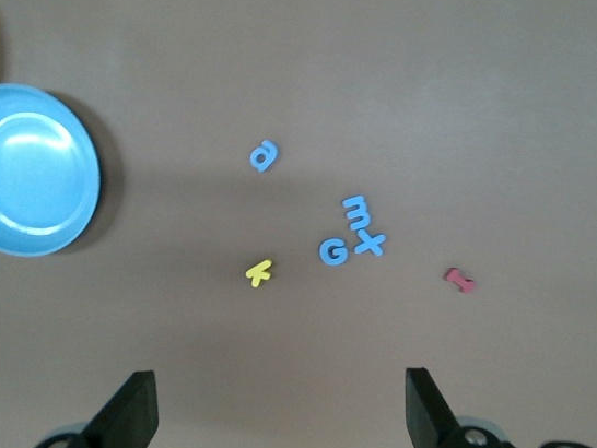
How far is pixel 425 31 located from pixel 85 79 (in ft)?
1.26

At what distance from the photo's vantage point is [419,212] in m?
0.47

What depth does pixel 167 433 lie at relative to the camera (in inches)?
22.15

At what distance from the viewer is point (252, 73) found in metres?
0.47

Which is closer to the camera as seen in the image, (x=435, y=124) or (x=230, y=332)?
(x=435, y=124)

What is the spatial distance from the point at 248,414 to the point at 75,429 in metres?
0.24

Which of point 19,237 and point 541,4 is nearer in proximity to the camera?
point 541,4

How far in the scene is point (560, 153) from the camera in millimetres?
445

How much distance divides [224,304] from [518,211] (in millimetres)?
358

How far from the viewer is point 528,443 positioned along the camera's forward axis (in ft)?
1.67

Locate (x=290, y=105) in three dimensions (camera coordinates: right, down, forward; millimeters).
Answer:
(-9, -132, 469)

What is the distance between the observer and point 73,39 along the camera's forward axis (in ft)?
1.59

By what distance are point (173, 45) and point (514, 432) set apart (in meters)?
0.61

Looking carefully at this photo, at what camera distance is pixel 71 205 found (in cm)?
51.4

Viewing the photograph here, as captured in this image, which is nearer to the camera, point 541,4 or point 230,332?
point 541,4

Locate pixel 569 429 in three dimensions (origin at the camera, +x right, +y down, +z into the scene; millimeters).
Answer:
(327, 249, 499)

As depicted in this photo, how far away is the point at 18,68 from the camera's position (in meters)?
0.50

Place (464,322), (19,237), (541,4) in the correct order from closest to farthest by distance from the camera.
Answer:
1. (541,4)
2. (464,322)
3. (19,237)

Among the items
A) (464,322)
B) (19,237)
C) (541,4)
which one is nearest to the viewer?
(541,4)

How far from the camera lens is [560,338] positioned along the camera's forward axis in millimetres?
481

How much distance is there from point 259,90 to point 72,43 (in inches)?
8.78

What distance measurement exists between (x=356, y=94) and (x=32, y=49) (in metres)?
0.38

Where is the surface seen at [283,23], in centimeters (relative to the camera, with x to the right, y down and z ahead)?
(-1.6, -21.7, 45.4)
